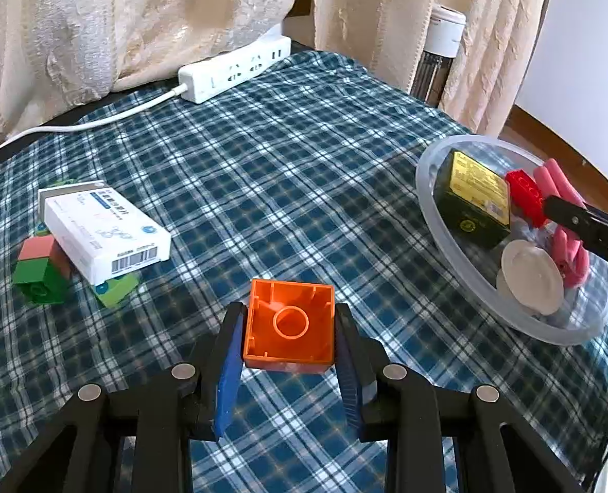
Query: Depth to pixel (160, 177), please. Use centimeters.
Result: Approximately 25.5cm
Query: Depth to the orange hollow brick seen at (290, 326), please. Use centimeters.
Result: Approximately 11.5cm
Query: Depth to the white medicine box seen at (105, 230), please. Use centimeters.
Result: Approximately 17.2cm
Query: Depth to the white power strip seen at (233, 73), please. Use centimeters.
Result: Approximately 35.1cm
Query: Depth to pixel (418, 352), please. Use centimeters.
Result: Approximately 18.2cm
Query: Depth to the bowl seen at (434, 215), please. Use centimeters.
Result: Approximately 20.5cm
